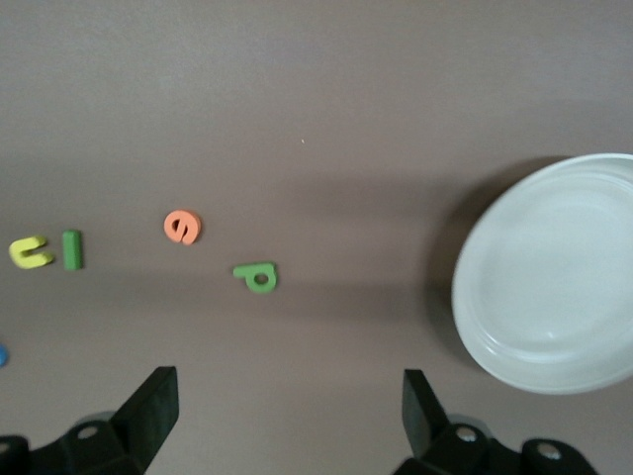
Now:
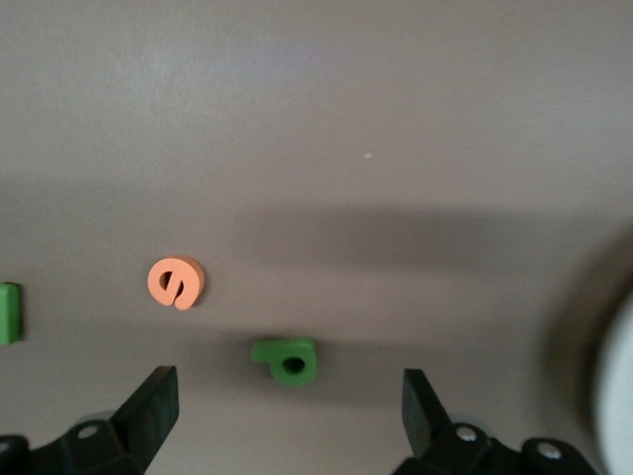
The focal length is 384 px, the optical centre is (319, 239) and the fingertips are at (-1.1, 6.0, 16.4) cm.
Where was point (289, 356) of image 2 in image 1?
[258, 273]
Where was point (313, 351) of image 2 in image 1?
[273, 269]
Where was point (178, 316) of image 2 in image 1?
[184, 249]
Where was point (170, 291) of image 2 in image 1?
[179, 232]
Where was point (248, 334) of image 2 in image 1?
[231, 259]
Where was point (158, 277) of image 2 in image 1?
[171, 223]
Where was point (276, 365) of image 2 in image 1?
[249, 279]
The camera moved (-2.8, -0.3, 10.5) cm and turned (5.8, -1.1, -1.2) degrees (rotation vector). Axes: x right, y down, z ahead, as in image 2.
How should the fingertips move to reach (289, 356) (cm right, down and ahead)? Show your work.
In image 1: (258, 273)
Lens distortion: small
With the camera's turn undone = (258, 273) rotated by (-5.8, 1.1, 1.2) degrees = (264, 311)
Shift in y = 311 - 356 = -45 px
Pixels from centre = 311 - 239 = 72 px
Depth = (focal length * move down - pixels from centre * move ahead) / shift = (384 * (-0.3) - 72 * 10.5) / (-45) = (-115.2 - 756) / (-45) = -871.2 / (-45) = 19.4 cm
Right of the camera = (x - centre x) * depth / focal length = (289 - 319) * 19.4 / 384 = -1.5 cm
Down from the camera = (y - centre y) * depth / focal length = (356 - 239) * 19.4 / 384 = 5.9 cm
Offset = (right, down, depth) - fingertips = (-1.5, 5.9, 19.4) - (-1.1, 6.0, 16.4) = (-0.4, -0.1, 3.0) cm
Would the fingertips close on that exact spot? no
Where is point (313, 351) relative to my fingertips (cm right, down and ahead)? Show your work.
In image 1: (273, 269)
Lens distortion: small
With the camera's turn undone = (273, 269) rotated by (-5.8, 1.1, 1.2) degrees = (279, 308)
Shift in y = 308 - 351 = -43 px
Pixels from centre = 308 - 239 = 69 px
Depth = (focal length * move down - pixels from centre * move ahead) / shift = (384 * (-0.3) - 69 * 10.5) / (-43) = (-115.2 - 724.5) / (-43) = -839.7 / (-43) = 19.5 cm
Right of the camera = (x - centre x) * depth / focal length = (313 - 319) * 19.5 / 384 = -0.3 cm
Down from the camera = (y - centre y) * depth / focal length = (351 - 239) * 19.5 / 384 = 5.7 cm
Offset = (right, down, depth) - fingertips = (-0.3, 5.7, 19.5) - (-1.1, 6.0, 16.4) = (0.8, -0.3, 3.1) cm
Would the fingertips close on that exact spot? no
